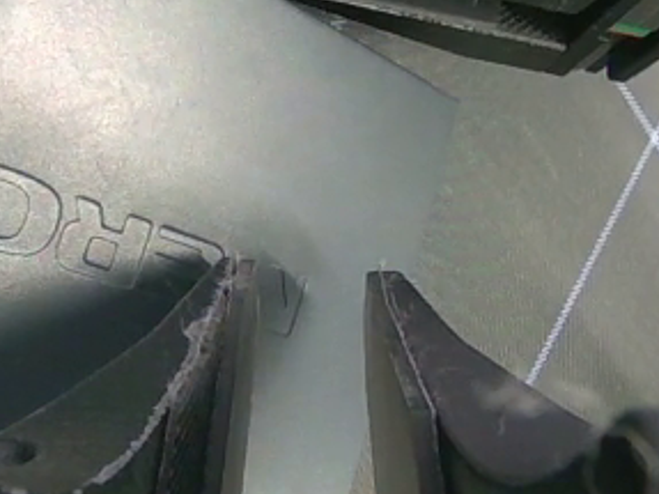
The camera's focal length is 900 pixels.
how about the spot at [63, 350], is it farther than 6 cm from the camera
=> yes
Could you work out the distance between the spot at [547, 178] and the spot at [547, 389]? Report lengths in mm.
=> ~58 mm
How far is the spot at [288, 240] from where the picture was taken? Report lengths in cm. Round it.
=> 16 cm or so.
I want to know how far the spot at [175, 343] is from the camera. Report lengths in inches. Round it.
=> That's 4 in.
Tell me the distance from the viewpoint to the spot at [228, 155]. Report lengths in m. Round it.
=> Roughly 0.15 m from the viewpoint.
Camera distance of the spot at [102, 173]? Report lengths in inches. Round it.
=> Around 5 in.
